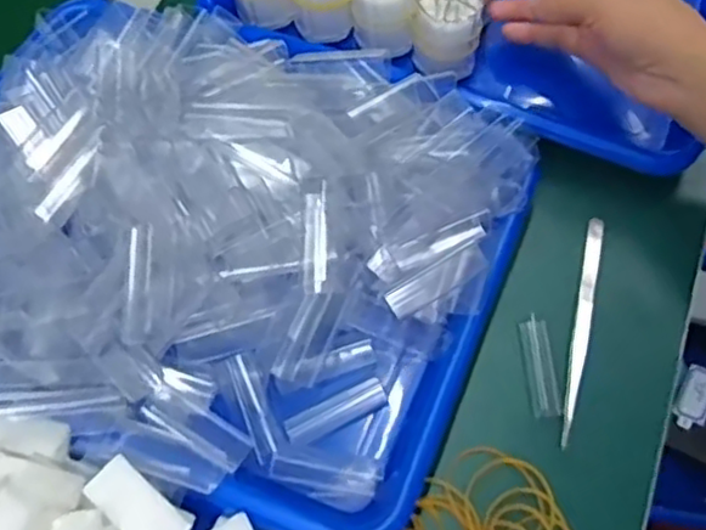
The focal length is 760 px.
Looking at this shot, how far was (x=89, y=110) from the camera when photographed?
40.7 cm

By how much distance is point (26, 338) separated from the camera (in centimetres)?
39.4

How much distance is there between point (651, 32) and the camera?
0.381 m

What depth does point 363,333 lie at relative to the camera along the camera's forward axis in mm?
422

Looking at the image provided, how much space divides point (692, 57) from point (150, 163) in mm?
289

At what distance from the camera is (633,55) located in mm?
390

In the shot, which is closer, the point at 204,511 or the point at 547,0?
the point at 204,511

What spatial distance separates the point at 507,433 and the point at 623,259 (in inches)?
4.77

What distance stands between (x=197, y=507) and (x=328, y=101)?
217 mm

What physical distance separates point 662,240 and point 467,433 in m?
0.163

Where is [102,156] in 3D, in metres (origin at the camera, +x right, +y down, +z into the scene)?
(-0.127, -0.057, 0.405)

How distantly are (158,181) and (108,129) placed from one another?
3.7 centimetres

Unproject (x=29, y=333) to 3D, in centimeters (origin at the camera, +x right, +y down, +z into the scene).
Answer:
(-15.5, 3.2, 39.4)

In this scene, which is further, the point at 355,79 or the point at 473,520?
the point at 355,79

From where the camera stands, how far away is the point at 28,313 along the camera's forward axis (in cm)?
39.4

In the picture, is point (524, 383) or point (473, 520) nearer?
point (473, 520)

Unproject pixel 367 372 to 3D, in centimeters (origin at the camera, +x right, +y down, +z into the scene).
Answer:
(1.0, 5.7, 41.9)

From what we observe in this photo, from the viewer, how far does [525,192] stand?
1.390ft

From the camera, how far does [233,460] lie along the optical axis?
0.395m

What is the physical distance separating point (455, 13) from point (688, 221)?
19.0cm

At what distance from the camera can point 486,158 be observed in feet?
1.415
